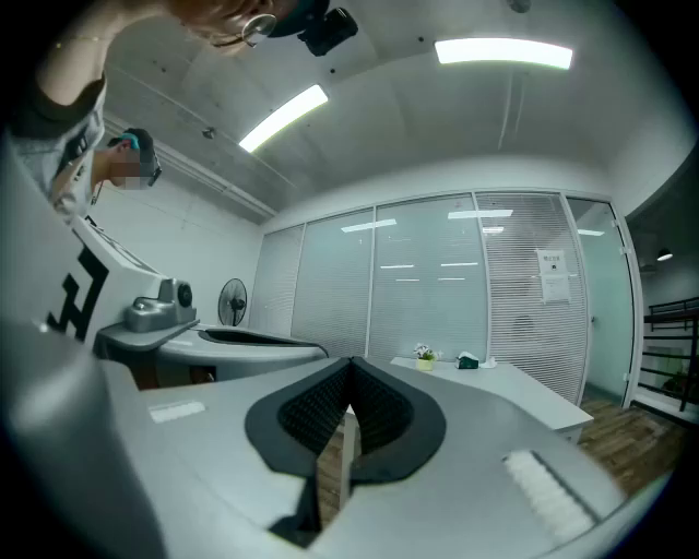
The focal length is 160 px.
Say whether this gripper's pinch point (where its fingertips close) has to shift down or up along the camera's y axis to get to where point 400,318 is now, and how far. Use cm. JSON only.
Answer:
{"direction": "down", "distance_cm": 30.6}

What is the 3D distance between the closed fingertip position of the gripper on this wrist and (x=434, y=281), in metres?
1.445

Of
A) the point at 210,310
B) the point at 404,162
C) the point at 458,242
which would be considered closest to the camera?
the point at 458,242

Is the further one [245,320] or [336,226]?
[245,320]

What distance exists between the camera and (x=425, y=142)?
5.256 ft

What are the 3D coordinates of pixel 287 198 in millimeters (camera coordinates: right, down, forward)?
(-1127, -1407, 2614)

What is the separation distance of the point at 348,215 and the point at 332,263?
619 mm

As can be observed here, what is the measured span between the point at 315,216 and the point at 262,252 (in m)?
1.227

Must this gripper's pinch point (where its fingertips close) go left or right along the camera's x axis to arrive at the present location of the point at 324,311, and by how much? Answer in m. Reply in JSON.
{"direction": "left", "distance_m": 0.300}

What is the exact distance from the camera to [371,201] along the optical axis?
1.794m

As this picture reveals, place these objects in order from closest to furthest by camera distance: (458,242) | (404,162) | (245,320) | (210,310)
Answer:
(458,242) < (404,162) < (210,310) < (245,320)

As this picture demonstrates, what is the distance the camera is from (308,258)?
2.088m

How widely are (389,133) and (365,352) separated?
273.5 cm

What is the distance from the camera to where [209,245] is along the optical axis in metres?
2.044

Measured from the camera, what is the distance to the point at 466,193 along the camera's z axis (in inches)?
52.06

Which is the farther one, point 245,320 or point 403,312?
point 245,320

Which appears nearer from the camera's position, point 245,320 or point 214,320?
point 214,320

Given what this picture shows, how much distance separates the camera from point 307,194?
236.7 cm

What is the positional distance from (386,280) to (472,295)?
30.58 inches

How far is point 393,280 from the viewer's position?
1528 millimetres

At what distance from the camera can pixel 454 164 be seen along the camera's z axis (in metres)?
1.405

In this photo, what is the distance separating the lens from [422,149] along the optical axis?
161.1 centimetres

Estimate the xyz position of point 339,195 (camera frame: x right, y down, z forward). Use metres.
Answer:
(-0.174, -1.092, 2.044)

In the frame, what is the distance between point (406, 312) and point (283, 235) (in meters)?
2.136

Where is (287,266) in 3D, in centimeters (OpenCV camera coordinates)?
(-91.8, -16.4, 225.6)

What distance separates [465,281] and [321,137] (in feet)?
8.533

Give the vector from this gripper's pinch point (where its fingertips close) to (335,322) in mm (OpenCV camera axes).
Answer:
(-168, 420, 1619)
